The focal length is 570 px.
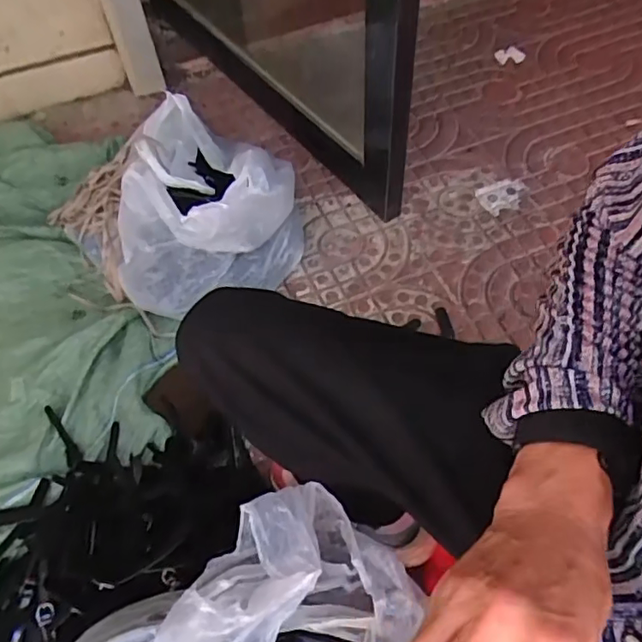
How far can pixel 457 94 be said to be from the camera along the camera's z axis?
1.424m

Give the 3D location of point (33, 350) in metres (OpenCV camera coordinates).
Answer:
(-0.461, 0.047, 0.916)

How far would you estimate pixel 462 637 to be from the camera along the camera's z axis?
0.799 feet

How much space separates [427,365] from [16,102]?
4.051 ft

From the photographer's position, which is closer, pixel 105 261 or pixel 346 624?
pixel 346 624

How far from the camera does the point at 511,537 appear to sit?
10.97 inches

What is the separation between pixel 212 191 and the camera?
98.3cm

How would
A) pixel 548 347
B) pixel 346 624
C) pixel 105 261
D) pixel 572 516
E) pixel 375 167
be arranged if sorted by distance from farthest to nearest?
1. pixel 375 167
2. pixel 105 261
3. pixel 346 624
4. pixel 548 347
5. pixel 572 516

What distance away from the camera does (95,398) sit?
0.885 meters

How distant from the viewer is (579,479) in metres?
0.291

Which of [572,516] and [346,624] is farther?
[346,624]

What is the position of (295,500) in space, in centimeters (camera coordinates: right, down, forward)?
(-2.3, 16.2, 51.6)

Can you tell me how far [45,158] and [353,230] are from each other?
66.1 cm

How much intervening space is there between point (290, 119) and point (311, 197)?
0.547 ft

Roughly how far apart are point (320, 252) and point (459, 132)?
51.7cm

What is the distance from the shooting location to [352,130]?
1.057 metres

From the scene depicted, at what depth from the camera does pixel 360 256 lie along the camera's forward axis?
1.061 meters

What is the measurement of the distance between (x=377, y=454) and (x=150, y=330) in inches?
24.46

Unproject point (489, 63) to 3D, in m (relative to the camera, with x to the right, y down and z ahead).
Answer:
(0.435, -0.666, 1.476)

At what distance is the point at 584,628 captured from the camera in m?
0.236

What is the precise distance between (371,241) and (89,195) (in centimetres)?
52.1

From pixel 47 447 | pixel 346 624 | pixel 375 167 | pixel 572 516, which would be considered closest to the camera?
pixel 572 516

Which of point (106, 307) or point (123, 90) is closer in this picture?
point (106, 307)
